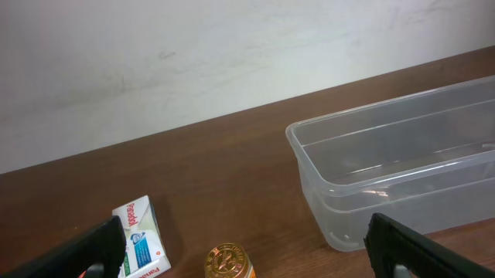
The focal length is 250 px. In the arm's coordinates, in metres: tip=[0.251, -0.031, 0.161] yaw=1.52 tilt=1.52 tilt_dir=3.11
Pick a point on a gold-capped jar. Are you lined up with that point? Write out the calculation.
Gold-capped jar: pixel (227, 263)
Where the gripper would land, going straight down: below the image
Offset right in the image ≈ -0.041 m
Offset up in the image ≈ 0.070 m
Image right, in the arm's axes = (cos(yaw), sin(yaw)) = (cos(1.52), sin(1.52)) = (0.051, 0.999)
Image up, in the arm's axes = (-sin(yaw), cos(yaw)) = (-0.999, 0.051)
Move = offset right * image right + offset up * image up = -0.041 * (0.051, 0.999) + 0.070 * (-0.999, 0.051) = (-0.072, -0.037) m
New position = tip + move = (0.251, -0.031) + (-0.072, -0.037) = (0.179, -0.068) m
Length of the move = sqrt((-0.072)^2 + (-0.037)^2) = 0.081 m
Lined up (within 0.02 m)? 0.081 >= 0.02, so no
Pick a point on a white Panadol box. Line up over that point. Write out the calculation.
White Panadol box: pixel (147, 262)
Where the gripper would land, going straight down: below the image
Offset right in the image ≈ -0.137 m
Offset up in the image ≈ 0.099 m
Image right, in the arm's axes = (cos(yaw), sin(yaw)) = (cos(1.52), sin(1.52)) = (0.051, 0.999)
Image up, in the arm's axes = (-sin(yaw), cos(yaw)) = (-0.999, 0.051)
Move = offset right * image right + offset up * image up = -0.137 * (0.051, 0.999) + 0.099 * (-0.999, 0.051) = (-0.106, -0.132) m
New position = tip + move = (0.251, -0.031) + (-0.106, -0.132) = (0.145, -0.163) m
Length of the move = sqrt((-0.106)^2 + (-0.132)^2) = 0.169 m
Lined up before moving (within 0.02 m)? 0.169 >= 0.02, so no
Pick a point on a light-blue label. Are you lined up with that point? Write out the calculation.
Light-blue label: pixel (138, 238)
Where the gripper would land, going straight down: below the image
Offset right in the image ≈ -0.159 m
Offset up in the image ≈ 0.130 m
Image right, in the arm's axes = (cos(yaw), sin(yaw)) = (cos(1.52), sin(1.52)) = (0.051, 0.999)
Image up, in the arm's axes = (-sin(yaw), cos(yaw)) = (-0.999, 0.051)
Move = offset right * image right + offset up * image up = -0.159 * (0.051, 0.999) + 0.130 * (-0.999, 0.051) = (-0.138, -0.152) m
New position = tip + move = (0.251, -0.031) + (-0.138, -0.152) = (0.113, -0.183) m
Length of the move = sqrt((-0.138)^2 + (-0.152)^2) = 0.205 m
Lined up (within 0.02 m)? 0.205 >= 0.02, so no
